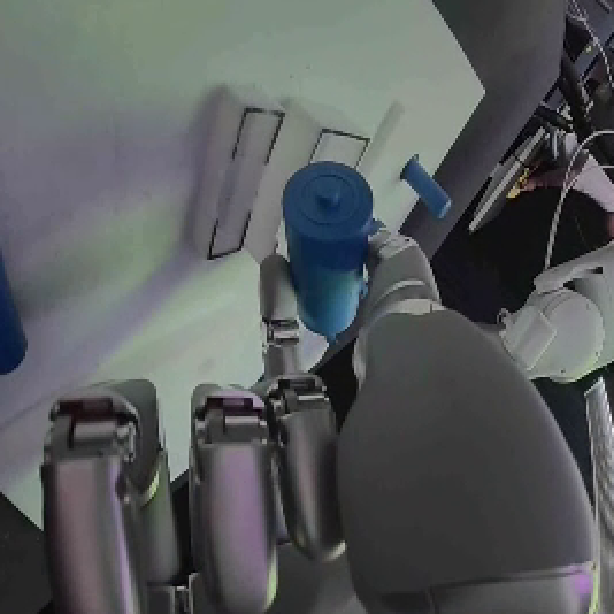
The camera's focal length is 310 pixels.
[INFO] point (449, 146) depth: 283 millimeters
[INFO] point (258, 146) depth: 108 millimeters
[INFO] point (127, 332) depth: 131 millimeters
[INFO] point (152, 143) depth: 90 millimeters
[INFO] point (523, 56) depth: 260 millimeters
